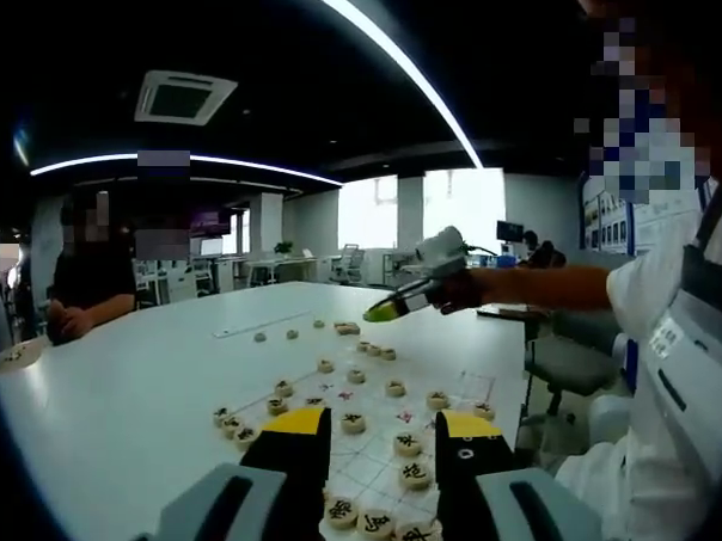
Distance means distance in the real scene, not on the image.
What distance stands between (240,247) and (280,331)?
266.10 inches

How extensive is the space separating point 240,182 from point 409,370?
20.359ft

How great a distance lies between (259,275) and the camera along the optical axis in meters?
4.377

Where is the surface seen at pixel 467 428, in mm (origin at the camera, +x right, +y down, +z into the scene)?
(41, 60, 77)

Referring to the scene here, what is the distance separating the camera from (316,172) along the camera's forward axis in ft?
17.595

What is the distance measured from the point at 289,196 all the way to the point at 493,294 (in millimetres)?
7437

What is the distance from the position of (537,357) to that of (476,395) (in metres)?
0.758

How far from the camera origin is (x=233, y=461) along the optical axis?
0.532 feet

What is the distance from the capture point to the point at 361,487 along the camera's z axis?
14.7 centimetres

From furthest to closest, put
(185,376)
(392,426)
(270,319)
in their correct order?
1. (270,319)
2. (185,376)
3. (392,426)

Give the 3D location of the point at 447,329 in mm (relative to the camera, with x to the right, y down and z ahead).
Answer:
(204, 136, 557)

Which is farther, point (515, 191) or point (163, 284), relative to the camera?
point (515, 191)

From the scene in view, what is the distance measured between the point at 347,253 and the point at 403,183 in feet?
6.705

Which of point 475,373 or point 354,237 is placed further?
point 354,237

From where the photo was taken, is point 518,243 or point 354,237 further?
point 354,237

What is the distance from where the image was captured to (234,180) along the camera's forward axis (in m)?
5.143

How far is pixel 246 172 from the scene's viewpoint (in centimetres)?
500.0

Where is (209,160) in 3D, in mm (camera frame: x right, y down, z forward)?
(-2579, -1926, 3447)

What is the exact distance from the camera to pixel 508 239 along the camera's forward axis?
147.19 inches

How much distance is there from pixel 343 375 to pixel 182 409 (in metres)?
0.242

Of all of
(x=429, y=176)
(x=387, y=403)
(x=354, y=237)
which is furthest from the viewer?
(x=354, y=237)

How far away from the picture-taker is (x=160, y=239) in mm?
3695

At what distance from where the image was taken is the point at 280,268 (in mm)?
4371
